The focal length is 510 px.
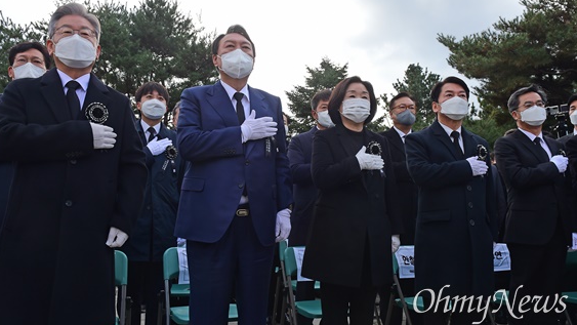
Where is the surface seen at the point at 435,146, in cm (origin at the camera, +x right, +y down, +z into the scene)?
(121, -14, 423)

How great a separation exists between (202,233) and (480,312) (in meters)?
2.28

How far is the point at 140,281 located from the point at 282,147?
2286 mm

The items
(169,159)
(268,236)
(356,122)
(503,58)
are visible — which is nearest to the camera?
(268,236)

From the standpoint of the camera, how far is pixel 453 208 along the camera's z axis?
4.01 meters

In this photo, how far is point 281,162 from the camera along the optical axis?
3404 mm

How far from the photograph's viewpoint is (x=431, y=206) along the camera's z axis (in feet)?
13.5

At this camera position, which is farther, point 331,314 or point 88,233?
point 331,314

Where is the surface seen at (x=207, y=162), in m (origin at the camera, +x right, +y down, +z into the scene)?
(-0.50, 0.00, 3.15)

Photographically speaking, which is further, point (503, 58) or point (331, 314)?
point (503, 58)

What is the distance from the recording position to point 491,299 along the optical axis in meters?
4.28

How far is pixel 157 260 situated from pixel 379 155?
230 centimetres

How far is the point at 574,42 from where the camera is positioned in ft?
53.3

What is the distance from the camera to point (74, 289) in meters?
2.42

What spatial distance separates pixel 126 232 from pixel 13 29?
67.9ft

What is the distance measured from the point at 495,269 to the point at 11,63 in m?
4.85

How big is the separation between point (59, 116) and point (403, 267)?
333 cm

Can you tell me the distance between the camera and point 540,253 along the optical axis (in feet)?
14.9

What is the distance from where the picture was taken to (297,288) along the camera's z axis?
4.94 metres

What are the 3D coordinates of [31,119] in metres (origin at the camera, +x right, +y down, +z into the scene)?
(-1.29, -0.22, 2.53)

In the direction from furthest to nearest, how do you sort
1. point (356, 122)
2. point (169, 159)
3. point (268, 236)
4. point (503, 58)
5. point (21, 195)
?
point (503, 58) > point (169, 159) > point (356, 122) > point (268, 236) > point (21, 195)

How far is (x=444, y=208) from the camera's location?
4035mm

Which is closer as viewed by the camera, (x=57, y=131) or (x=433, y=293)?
(x=57, y=131)
